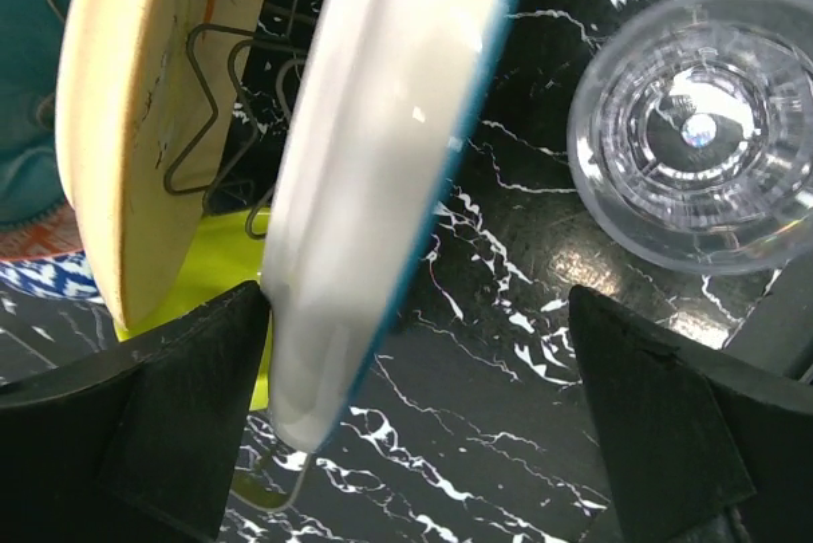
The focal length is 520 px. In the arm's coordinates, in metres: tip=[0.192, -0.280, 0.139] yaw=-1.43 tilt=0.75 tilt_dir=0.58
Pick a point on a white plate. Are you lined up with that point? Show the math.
White plate: at (411, 26)
Going straight down, the gripper lands at: (423, 293)
Offset right in the image ~ 0.017 m (measured in the arm's xy plane; from this camera angle, the point appears left of the landing spot)
Offset up in the image ~ 0.064 m
Image right, in the arm's axes = (cos(yaw), sin(yaw)) = (cos(-1.43), sin(-1.43)) = (0.140, -0.990)
Image up, in the arm's axes = (-sin(yaw), cos(yaw)) = (0.990, 0.140)
Move = offset right * image right + offset up * image up = 0.017 * (0.140, -0.990) + 0.064 * (0.990, 0.140) = (0.066, -0.008) m
Goal = tip + move = (0.192, -0.280) + (0.066, -0.008) = (0.258, -0.288) m
Length of the move = sqrt(0.066**2 + (-0.008)**2) = 0.066 m
Lined up (within 0.02 m)? 0.066 >= 0.02, so no
